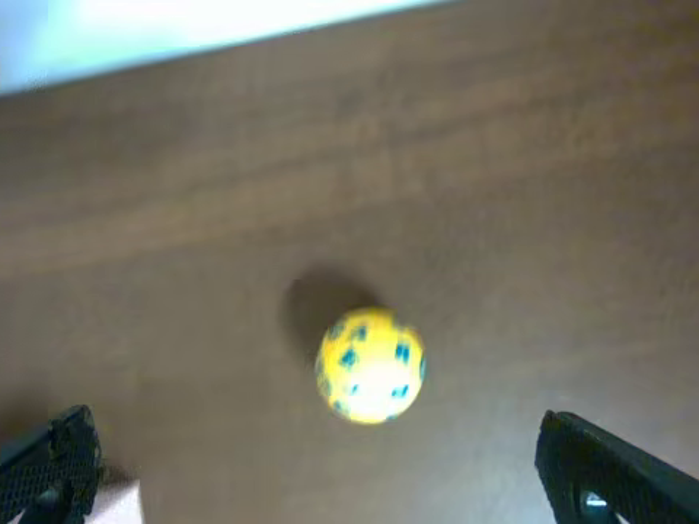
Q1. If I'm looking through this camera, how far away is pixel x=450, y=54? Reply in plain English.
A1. From the viewpoint of this photo, pixel x=450, y=54 is 36.3 centimetres away.

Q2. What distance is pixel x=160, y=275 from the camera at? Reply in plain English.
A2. The distance from the camera to pixel x=160, y=275 is 33.9 centimetres.

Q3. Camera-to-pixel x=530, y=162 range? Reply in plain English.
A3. The camera sees pixel x=530, y=162 at a depth of 35.2 centimetres.

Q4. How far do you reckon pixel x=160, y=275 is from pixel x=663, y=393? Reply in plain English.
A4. The Euclidean distance from pixel x=160, y=275 to pixel x=663, y=393 measures 36.0 centimetres.

